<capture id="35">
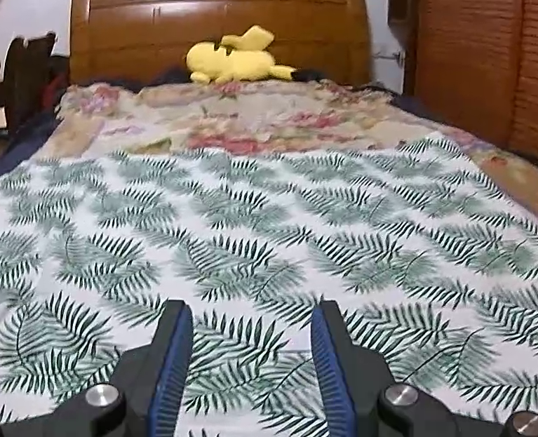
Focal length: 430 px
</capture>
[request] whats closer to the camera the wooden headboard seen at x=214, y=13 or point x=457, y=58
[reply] In the depth comparison of the wooden headboard seen at x=214, y=13 and point x=457, y=58, the closer one is point x=457, y=58.
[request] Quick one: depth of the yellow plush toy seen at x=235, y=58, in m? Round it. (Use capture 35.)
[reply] The scene depth at the yellow plush toy seen at x=235, y=58 is 1.8 metres.
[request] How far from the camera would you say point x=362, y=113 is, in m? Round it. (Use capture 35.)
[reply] The estimated depth of point x=362, y=113 from the camera is 1.5 metres.
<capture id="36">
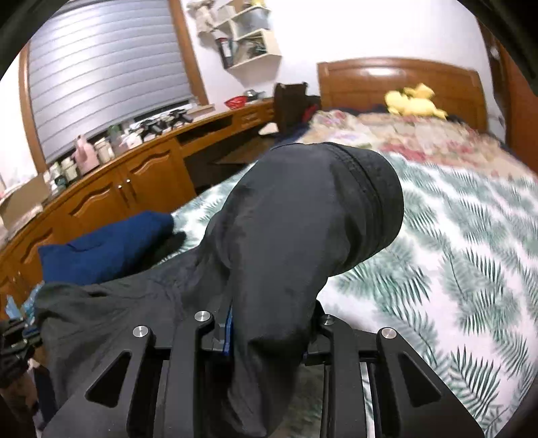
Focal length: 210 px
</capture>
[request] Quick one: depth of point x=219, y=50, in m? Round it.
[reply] In this image, the depth of point x=219, y=50 is roughly 1.5 metres.
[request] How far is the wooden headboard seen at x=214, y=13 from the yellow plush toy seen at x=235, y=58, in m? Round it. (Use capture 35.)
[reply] From the wooden headboard seen at x=214, y=13 to the yellow plush toy seen at x=235, y=58 it is 0.3 metres.
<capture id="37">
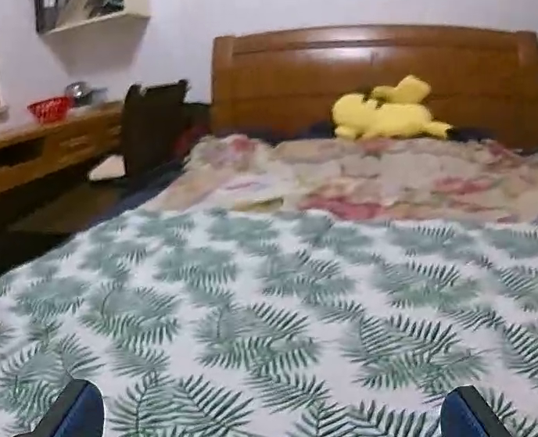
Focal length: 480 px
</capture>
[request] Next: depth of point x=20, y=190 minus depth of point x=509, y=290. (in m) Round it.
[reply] The additional distance from the camera to point x=20, y=190, beyond point x=509, y=290, is 0.9 metres.
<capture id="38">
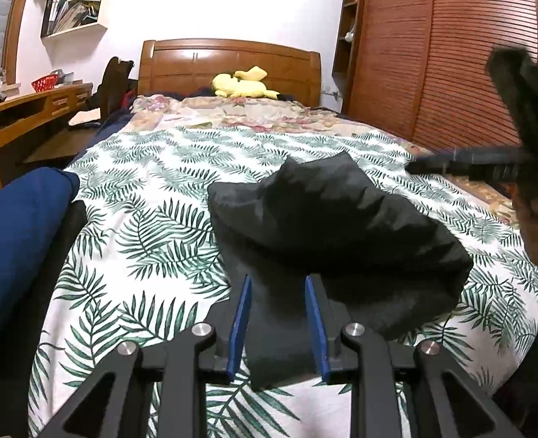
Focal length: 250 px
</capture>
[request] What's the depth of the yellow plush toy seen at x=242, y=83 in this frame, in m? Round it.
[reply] The camera sees the yellow plush toy seen at x=242, y=83 at a depth of 1.6 metres.
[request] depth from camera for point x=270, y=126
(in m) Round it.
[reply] Looking through the camera, point x=270, y=126 is about 1.2 metres away.
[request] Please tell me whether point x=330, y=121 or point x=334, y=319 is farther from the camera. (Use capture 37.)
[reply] Depth comparison of point x=330, y=121 and point x=334, y=319: the farther is point x=330, y=121.
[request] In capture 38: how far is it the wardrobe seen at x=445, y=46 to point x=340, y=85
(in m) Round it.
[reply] Straight-line distance, the wardrobe seen at x=445, y=46 to point x=340, y=85: 1.2 metres.
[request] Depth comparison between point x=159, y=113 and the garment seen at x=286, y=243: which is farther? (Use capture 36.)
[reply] Checking point x=159, y=113 against the garment seen at x=286, y=243, the farther from the camera turns out to be point x=159, y=113.
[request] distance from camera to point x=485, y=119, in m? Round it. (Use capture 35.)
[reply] Point x=485, y=119 appears at a camera distance of 1.3 metres.
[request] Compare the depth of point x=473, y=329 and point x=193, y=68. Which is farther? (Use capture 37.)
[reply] Out of point x=473, y=329 and point x=193, y=68, the one further from the camera is point x=193, y=68.
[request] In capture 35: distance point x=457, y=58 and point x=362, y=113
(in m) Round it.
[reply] Between point x=457, y=58 and point x=362, y=113, the distance is 0.5 metres.
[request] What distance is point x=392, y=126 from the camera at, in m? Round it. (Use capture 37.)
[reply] Measured from the camera, point x=392, y=126 is 1.8 metres away.
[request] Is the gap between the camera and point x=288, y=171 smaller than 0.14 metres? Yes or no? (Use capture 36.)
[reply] Yes.
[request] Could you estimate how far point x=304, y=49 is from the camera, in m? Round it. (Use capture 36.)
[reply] In camera coordinates, point x=304, y=49 has a depth of 1.3 metres.
